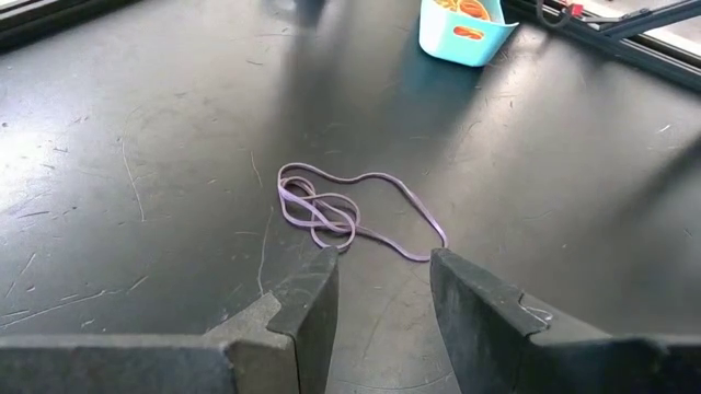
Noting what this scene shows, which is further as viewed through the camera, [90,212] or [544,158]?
[544,158]

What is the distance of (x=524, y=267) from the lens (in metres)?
0.26

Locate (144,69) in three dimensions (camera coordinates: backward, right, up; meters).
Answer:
(-0.316, -0.188, 0.118)

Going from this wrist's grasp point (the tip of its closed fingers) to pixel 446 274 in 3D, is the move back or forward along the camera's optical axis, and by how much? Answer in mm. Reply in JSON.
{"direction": "back", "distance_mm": 20}

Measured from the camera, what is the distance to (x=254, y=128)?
297mm

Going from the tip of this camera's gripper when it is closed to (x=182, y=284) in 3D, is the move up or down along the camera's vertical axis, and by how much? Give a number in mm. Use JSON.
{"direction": "down", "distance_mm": 32}

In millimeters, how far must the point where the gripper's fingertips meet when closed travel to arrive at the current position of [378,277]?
134

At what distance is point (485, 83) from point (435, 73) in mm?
59

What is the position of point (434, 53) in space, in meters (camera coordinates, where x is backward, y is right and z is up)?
(-0.402, 0.092, 0.168)

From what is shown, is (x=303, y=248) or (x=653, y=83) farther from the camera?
(x=653, y=83)

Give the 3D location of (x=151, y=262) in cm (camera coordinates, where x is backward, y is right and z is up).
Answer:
(-21.9, -12.5, -3.8)

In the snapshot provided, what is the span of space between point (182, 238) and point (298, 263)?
3.06 inches

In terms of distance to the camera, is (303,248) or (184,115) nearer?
(303,248)

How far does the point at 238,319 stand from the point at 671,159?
0.48 metres

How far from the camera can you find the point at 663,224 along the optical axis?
315mm

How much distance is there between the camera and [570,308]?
0.25 meters

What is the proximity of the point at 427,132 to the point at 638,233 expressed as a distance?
0.20m

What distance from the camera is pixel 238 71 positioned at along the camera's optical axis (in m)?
0.34

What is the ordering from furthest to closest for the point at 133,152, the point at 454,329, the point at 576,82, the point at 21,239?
the point at 576,82
the point at 133,152
the point at 21,239
the point at 454,329

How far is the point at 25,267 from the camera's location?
205mm

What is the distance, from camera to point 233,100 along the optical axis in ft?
1.03

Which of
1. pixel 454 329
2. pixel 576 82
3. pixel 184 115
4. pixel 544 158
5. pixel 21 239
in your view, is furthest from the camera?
pixel 576 82

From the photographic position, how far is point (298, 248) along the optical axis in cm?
24.1

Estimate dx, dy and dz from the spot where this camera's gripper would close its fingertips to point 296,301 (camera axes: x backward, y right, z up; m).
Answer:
(0.040, -0.021, -0.001)

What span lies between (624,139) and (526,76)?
0.13m

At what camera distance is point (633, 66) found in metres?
0.48

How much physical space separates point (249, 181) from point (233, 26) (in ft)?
0.69
